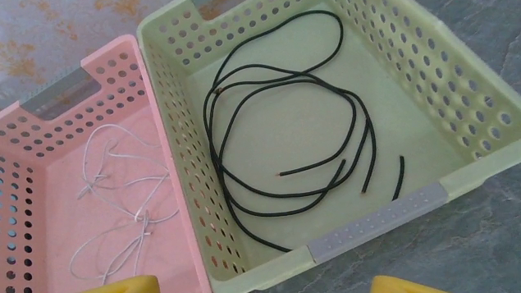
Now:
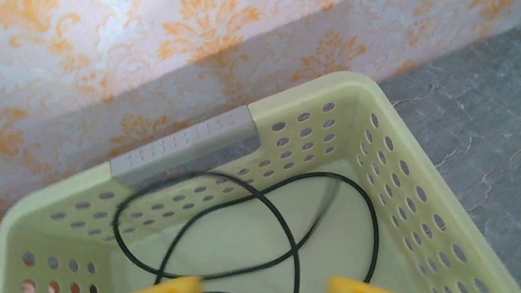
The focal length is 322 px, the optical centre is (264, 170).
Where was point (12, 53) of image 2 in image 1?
out of view
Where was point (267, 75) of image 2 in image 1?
out of view
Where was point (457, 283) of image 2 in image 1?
[372, 10]
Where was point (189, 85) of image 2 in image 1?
out of view
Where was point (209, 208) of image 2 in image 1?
[242, 42]
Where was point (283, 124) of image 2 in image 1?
out of view
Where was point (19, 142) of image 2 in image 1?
[137, 4]
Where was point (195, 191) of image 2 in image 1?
[233, 21]
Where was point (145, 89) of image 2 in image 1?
out of view
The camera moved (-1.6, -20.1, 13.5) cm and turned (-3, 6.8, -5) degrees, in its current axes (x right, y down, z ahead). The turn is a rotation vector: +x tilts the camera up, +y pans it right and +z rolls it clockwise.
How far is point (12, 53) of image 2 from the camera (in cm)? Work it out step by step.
Same point in image 1: out of view, so can't triangulate
Depth by eye ≈ 14.9 cm
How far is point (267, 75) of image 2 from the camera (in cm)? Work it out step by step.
Same point in image 1: out of view, so can't triangulate
Depth by eye ≈ 22.1 cm
